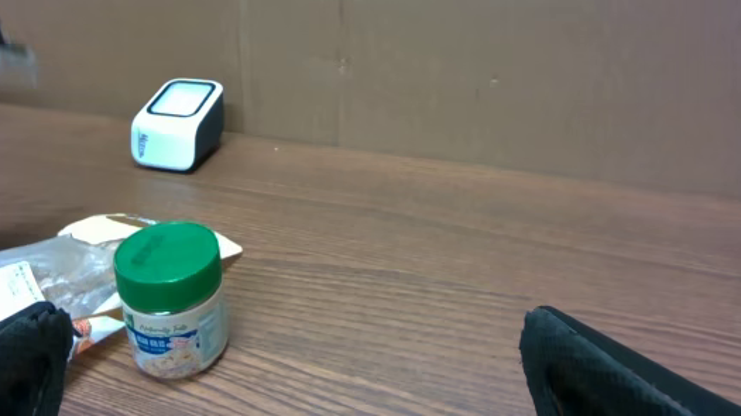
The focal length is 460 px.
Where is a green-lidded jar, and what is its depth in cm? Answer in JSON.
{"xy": [170, 274], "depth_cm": 27.2}
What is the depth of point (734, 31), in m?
0.464
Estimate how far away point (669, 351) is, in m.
0.324
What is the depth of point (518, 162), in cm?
58.9
